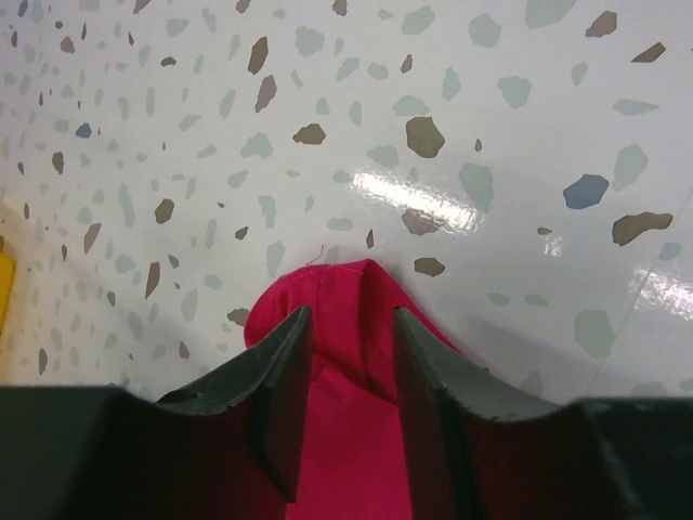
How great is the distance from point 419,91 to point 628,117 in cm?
8.4

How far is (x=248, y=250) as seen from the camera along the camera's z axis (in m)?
0.238

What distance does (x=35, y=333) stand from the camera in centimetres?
34.1

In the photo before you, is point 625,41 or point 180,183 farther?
point 180,183

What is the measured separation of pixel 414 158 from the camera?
193 mm

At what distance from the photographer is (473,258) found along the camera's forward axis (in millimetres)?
181

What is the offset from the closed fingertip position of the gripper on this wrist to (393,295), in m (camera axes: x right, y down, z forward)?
(0.018, -0.005, 0.040)

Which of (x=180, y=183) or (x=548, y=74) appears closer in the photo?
(x=548, y=74)

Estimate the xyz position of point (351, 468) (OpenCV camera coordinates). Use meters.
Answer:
(-0.002, 0.090, 0.190)

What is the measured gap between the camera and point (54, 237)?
32.8cm

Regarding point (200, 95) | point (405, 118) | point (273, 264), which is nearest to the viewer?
point (405, 118)

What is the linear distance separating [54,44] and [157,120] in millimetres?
145

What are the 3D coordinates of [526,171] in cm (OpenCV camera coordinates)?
(6.9, -3.8, 17.1)

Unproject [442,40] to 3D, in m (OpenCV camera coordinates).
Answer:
(0.039, -0.100, 0.187)

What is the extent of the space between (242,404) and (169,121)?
0.826ft

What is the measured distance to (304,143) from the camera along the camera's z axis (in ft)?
0.724

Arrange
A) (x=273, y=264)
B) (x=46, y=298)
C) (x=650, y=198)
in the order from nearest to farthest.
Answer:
(x=650, y=198)
(x=273, y=264)
(x=46, y=298)

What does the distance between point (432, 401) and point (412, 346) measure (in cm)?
3.1

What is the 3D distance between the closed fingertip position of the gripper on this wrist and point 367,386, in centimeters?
5.6

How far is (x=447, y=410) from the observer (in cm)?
6.9

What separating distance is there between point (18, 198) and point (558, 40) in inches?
16.12

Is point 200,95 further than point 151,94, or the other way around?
point 151,94

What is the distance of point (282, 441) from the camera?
0.092m

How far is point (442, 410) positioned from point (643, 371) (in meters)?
0.122

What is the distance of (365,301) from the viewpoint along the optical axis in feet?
0.626

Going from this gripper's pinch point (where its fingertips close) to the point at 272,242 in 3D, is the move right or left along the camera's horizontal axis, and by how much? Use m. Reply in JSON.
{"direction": "left", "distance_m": 0.043}

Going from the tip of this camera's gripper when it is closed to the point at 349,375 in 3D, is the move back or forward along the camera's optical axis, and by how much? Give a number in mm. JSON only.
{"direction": "forward", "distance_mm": 46}
